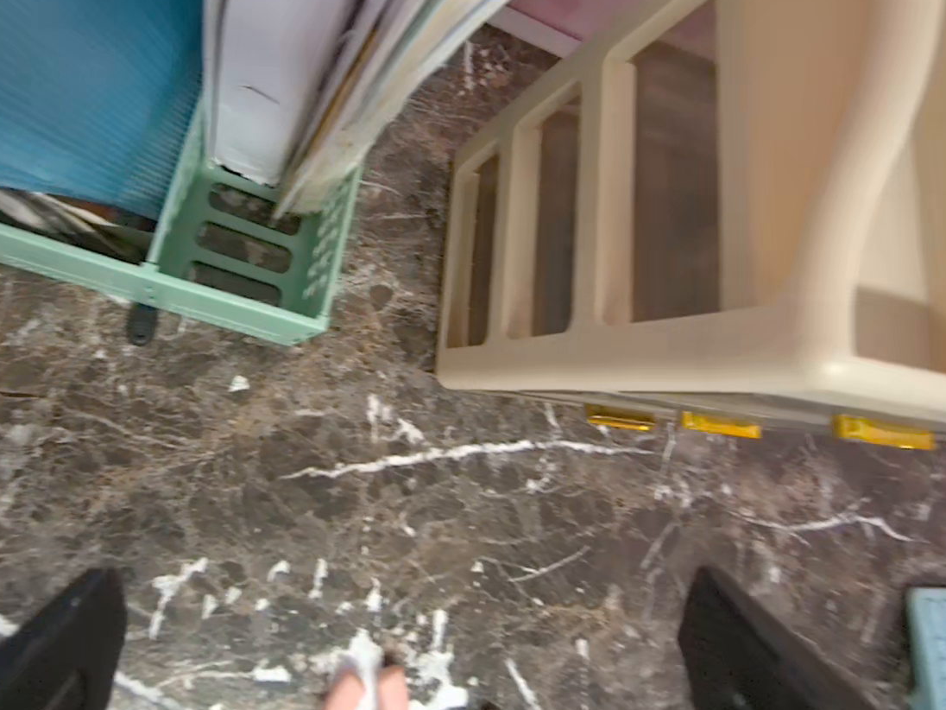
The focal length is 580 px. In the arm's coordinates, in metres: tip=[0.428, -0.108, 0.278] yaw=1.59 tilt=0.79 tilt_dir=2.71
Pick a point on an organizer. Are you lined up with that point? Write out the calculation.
Organizer: at (875, 187)
Where the gripper would land if lowered straight down: (212, 466)
Gap right in the picture ≈ 0.129 m
Gap up in the picture ≈ 0.081 m
Picture right, in the arm's axes = (cos(yaw), sin(yaw)) = (cos(1.59), sin(1.59)) = (-0.019, 1.000)
Picture up, in the arm's axes = (-sin(yaw), cos(yaw)) = (-1.000, -0.019)
Move = gap right · picture right + gap up · picture up = 0.129 · (-0.019, 1.000) + 0.081 · (-1.000, -0.019) = (-0.083, 0.127) m
New position = tip + move = (0.428, -0.108) + (-0.083, 0.127) = (0.345, 0.019) m
Distance to move = √((-0.083)² + 0.127²) = 0.152 m
Lined up (within 0.02 m)? 0.152 ≥ 0.02, so no
